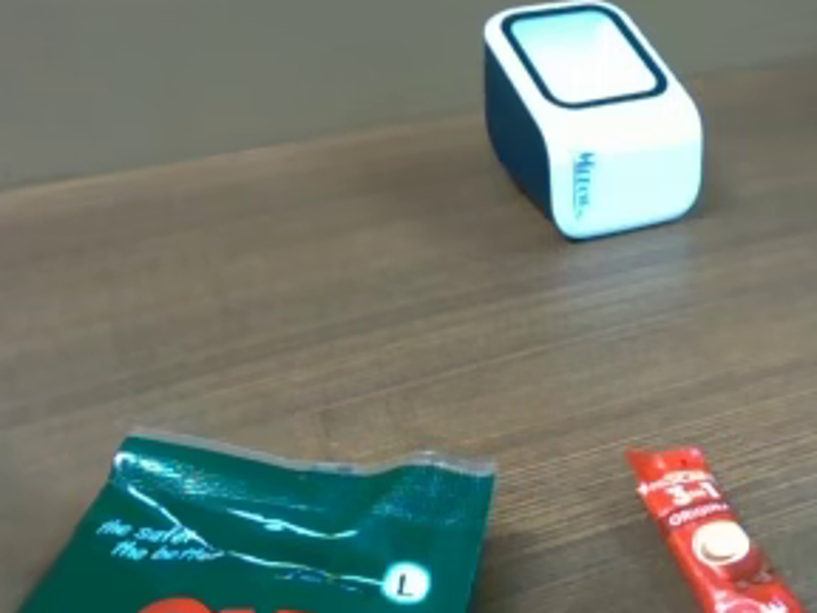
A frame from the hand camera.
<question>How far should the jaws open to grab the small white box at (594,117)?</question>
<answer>114 mm.</answer>
